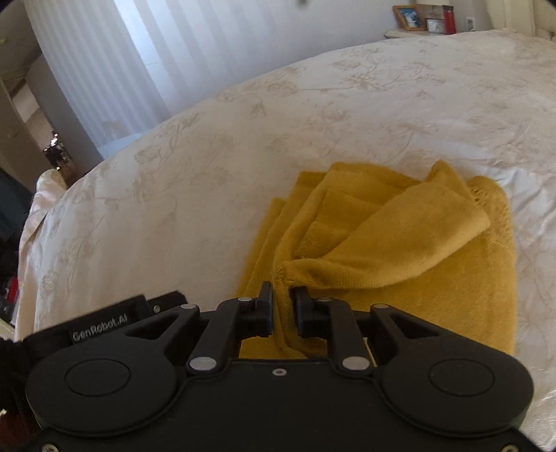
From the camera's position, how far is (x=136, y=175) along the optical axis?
1.284 ft

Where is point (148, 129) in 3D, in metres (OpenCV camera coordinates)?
(-0.701, -0.522, 1.166)

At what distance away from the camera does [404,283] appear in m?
0.144

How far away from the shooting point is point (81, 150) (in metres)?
2.455

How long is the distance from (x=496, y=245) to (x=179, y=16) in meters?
1.273

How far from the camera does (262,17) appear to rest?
89.4 centimetres

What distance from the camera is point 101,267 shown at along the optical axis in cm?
28.7

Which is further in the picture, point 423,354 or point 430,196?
point 430,196

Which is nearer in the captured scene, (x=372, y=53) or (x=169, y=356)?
(x=169, y=356)

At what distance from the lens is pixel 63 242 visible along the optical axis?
321mm

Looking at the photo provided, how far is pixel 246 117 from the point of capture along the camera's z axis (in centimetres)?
41.1

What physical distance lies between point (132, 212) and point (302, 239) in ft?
0.896

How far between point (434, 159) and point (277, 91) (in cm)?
32.4

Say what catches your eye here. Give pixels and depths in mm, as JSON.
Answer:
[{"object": "white bed cover", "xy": [209, 167], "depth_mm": 354}, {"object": "yellow cloth", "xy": [400, 250], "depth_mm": 142}]

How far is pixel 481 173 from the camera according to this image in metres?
0.207

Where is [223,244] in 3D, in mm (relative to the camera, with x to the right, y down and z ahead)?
(-58, 16, 257)

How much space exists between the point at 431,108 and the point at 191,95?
105.2cm

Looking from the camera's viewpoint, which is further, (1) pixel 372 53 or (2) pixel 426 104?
(1) pixel 372 53
